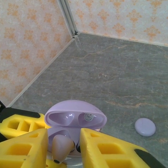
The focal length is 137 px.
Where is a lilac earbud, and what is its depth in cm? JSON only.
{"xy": [62, 147], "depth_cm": 9.4}
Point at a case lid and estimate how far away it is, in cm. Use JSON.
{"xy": [75, 117], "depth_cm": 10.2}
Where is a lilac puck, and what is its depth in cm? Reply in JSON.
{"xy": [145, 126], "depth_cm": 36.5}
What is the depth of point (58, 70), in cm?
66.4
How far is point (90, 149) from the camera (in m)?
0.065
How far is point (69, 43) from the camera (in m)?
0.770
